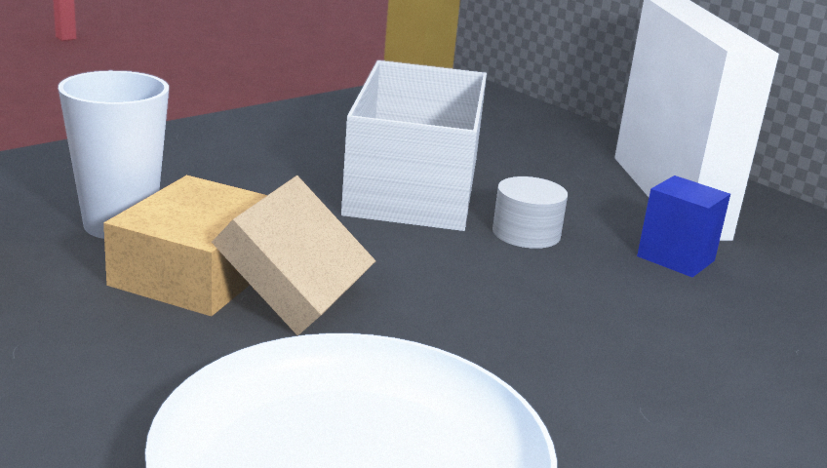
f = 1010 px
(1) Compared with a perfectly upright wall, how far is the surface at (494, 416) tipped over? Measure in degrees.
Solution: around 47 degrees
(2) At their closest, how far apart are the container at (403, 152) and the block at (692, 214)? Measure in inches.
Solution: around 5.0 in
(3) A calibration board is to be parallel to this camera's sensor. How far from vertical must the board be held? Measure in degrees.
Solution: around 25 degrees
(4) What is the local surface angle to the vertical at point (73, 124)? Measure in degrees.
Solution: around 6 degrees
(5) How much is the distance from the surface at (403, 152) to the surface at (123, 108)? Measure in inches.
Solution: around 7.9 in
